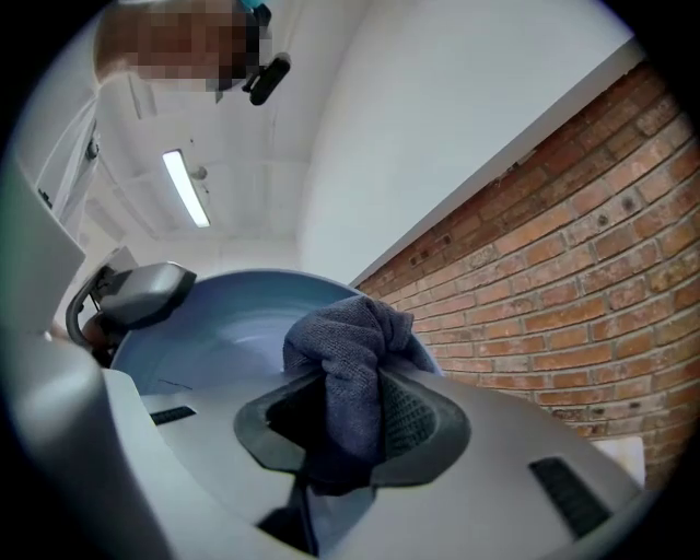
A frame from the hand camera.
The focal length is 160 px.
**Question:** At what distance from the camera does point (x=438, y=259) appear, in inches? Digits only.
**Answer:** 25.5

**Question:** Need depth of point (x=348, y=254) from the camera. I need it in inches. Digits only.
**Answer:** 43.9

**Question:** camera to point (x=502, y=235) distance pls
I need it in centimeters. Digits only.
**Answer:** 39.9

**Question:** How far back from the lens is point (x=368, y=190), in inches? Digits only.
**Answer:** 31.3

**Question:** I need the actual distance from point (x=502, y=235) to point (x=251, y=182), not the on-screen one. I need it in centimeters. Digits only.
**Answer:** 265.9

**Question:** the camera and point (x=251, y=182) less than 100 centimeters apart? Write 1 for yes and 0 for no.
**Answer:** 0

